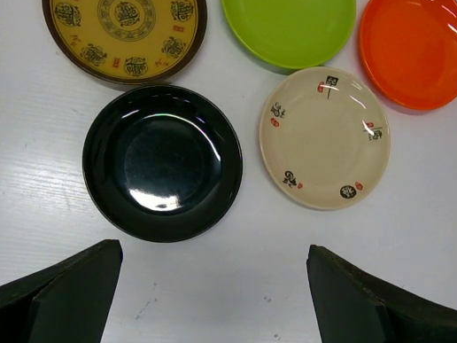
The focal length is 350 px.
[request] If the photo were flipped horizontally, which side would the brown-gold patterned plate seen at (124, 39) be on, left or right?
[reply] Right
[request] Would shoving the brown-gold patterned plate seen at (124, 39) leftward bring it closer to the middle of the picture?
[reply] No
